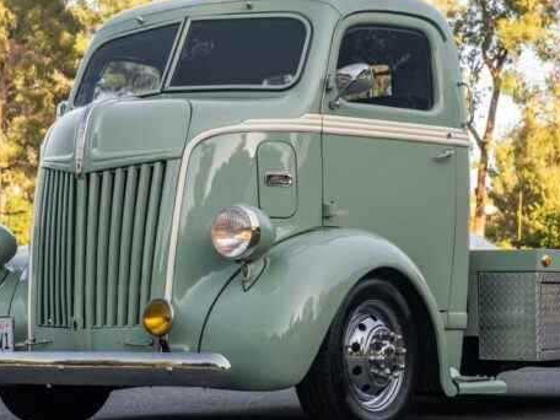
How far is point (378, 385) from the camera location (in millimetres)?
8674

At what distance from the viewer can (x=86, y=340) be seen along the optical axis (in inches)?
343

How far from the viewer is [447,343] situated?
30.7ft

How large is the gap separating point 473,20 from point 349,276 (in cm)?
4744

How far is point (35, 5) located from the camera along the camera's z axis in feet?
218

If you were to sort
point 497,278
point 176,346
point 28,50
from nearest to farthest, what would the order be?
point 176,346, point 497,278, point 28,50

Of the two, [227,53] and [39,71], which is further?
[39,71]

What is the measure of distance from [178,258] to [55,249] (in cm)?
87

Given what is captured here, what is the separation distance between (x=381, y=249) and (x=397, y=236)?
2.09 ft

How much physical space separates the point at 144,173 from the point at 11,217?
62.5 meters

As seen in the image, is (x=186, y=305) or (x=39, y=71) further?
(x=39, y=71)

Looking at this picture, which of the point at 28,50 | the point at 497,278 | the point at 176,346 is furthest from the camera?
the point at 28,50

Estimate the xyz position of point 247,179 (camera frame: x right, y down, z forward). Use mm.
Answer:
(-179, -165, 8656)

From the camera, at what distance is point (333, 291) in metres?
8.25

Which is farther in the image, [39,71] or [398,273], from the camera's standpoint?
[39,71]

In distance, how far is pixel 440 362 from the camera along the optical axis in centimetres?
905

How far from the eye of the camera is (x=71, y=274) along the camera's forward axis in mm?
8841

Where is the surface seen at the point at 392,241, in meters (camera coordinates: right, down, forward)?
(0.66, 0.19, 9.28)

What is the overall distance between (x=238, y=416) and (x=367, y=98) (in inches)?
94.9

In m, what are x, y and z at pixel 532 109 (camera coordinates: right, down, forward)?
(8.13, -3.22, 50.31)

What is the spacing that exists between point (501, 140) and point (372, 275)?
47.0m

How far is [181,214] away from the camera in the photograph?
847 cm

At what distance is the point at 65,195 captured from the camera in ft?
29.2
